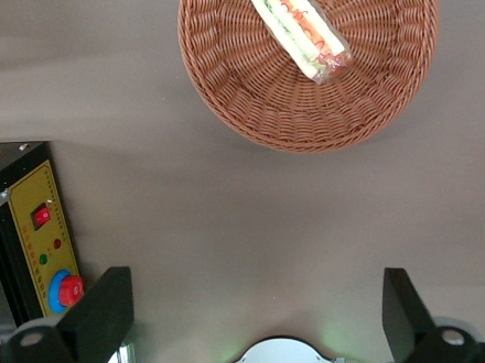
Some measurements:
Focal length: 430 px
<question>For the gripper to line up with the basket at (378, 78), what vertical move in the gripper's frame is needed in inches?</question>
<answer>Up: 2.5 in.</answer>
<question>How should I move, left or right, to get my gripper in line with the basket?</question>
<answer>Right.</answer>
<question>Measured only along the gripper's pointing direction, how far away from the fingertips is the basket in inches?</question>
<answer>15.4 in.</answer>
